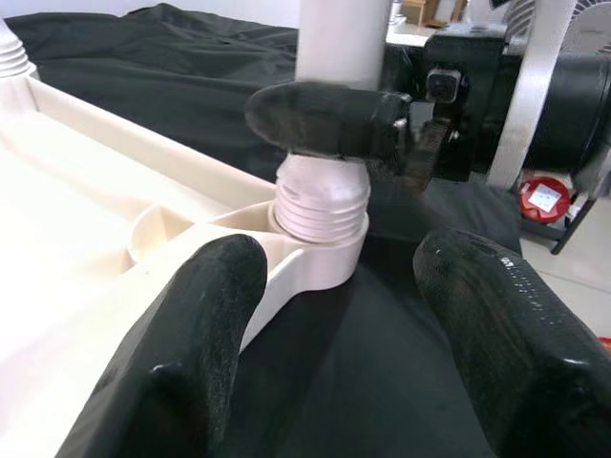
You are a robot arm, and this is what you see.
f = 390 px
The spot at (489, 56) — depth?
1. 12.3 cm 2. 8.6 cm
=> 1.
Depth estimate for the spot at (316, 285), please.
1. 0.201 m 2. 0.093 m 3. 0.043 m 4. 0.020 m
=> 1.
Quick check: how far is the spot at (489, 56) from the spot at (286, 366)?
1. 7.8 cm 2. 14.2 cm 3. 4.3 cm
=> 2.
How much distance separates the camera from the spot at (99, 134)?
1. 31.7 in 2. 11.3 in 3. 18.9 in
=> 2.
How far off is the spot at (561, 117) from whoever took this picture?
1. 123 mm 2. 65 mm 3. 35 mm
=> 1.
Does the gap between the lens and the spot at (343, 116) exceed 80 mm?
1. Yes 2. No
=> 1.
